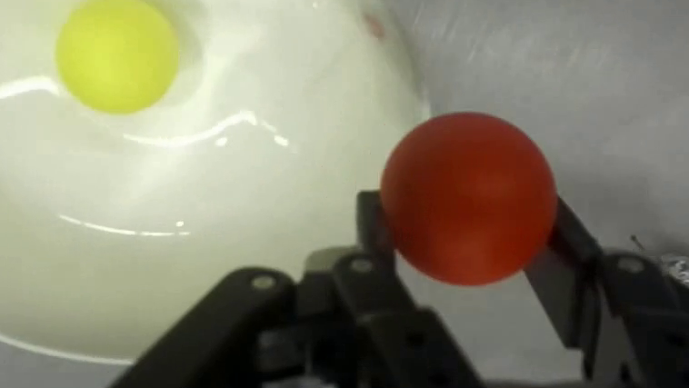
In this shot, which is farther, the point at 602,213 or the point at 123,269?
the point at 602,213

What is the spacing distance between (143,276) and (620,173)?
0.744 feet

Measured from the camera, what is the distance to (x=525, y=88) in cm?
28.9

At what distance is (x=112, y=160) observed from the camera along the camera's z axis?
0.830ft

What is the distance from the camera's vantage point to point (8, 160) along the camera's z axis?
234 mm

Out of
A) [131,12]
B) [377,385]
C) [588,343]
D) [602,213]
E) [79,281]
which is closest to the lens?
[377,385]

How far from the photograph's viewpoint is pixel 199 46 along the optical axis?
9.11 inches

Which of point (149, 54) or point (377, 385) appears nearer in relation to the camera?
point (377, 385)

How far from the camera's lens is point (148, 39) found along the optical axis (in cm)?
19.7

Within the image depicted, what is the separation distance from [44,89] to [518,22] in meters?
0.183

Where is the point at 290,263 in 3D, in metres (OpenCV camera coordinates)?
(-0.021, 0.026, 0.257)

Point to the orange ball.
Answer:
(468,184)

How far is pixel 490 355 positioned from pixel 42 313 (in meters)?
0.259

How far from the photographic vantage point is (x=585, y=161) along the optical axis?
320 millimetres

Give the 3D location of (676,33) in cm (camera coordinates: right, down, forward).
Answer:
(14.1, -6.9, 28.3)

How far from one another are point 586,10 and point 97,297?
222mm

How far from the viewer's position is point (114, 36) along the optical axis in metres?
0.194

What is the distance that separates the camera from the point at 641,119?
1.015 ft
